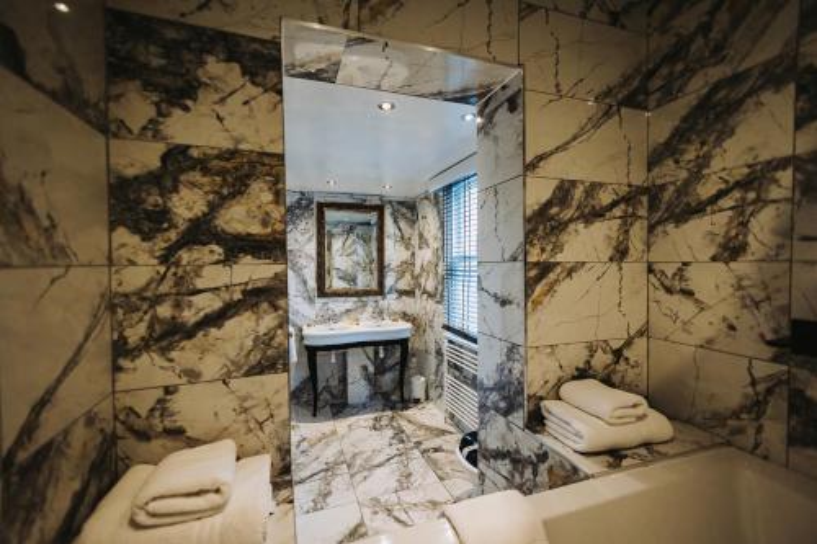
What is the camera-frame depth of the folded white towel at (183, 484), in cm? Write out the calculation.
Edge pixels: (132, 502), (234, 478)
True size parallel to the image plane ≈ 25.4 cm
Size in pixels = √((234 - 132)² + (502 - 478)²) = 105 px
Focal length ≈ 350 px
Distance = focal length · true size / size in pixels = 350 · 25.4 / 105 = 84.7 cm
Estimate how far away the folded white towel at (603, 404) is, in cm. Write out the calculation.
Edge pixels: (560, 385), (646, 415)
True size parallel to the image plane ≈ 33.7 cm
Size in pixels = √((646 - 560)² + (415 - 385)²) = 91 px
Distance = focal length · true size / size in pixels = 350 · 33.7 / 91 = 129.6 cm
